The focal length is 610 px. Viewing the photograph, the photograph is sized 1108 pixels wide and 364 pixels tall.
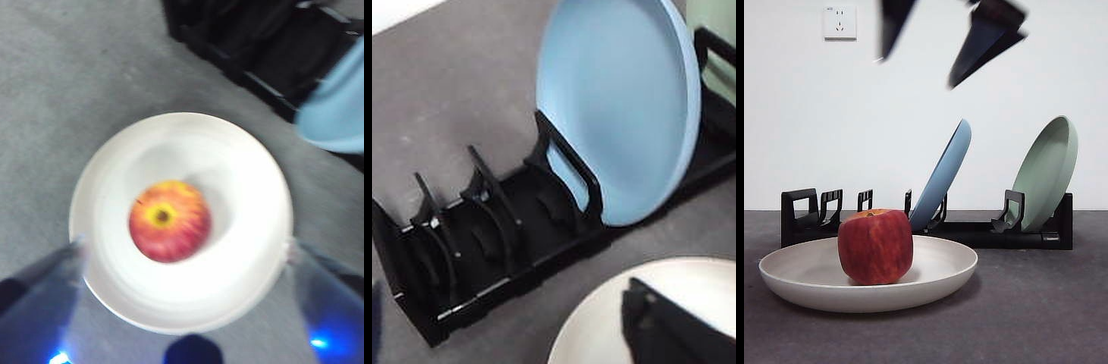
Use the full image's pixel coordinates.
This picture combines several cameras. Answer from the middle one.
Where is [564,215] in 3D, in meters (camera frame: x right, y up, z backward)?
(0.009, -0.029, -0.522)

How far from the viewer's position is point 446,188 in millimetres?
598

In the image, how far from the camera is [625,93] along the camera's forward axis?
19.66 inches

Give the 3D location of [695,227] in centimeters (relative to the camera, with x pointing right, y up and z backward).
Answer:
(11.5, -3.7, -51.2)

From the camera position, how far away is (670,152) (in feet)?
1.463

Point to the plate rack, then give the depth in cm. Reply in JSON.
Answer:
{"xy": [506, 243], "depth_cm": 50.8}

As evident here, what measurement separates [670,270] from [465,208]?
0.636 ft

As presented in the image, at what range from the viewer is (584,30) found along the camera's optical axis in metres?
0.516

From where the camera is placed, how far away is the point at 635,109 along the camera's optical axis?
0.489 metres

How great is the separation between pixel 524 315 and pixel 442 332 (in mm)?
67

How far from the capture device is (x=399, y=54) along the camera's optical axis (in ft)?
2.500

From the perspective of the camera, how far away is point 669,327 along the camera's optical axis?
4.23 inches

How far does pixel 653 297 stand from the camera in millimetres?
122

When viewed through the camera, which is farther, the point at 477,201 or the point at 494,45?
the point at 494,45

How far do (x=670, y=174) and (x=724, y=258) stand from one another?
97mm

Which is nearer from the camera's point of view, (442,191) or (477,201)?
(477,201)

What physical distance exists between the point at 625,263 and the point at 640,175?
74 mm

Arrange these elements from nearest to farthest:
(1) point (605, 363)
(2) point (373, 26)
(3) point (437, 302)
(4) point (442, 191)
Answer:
(1) point (605, 363) → (3) point (437, 302) → (4) point (442, 191) → (2) point (373, 26)
